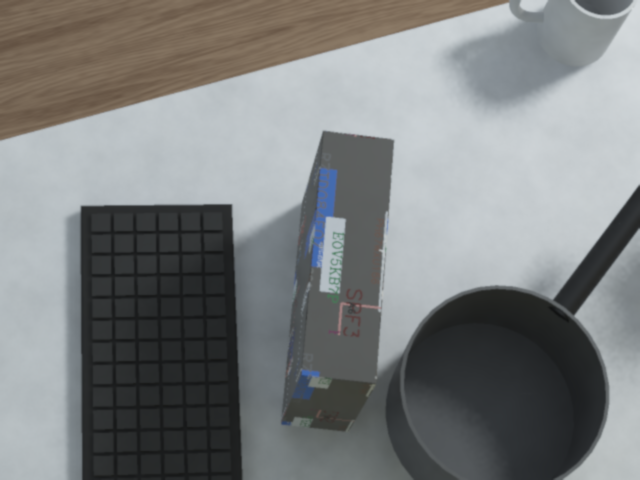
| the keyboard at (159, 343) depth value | 4.6 feet |
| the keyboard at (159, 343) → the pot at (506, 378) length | 1.0 feet |
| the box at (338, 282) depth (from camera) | 4.2 feet |
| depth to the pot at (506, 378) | 4.7 feet |
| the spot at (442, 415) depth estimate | 4.6 feet |
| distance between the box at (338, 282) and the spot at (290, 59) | 3.8 feet |
